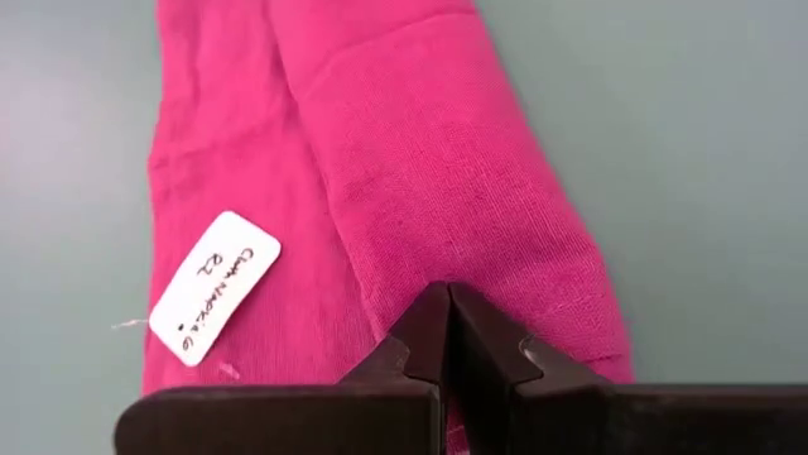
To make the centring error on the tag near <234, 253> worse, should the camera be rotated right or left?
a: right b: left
a
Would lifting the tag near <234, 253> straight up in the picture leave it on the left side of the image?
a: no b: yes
b
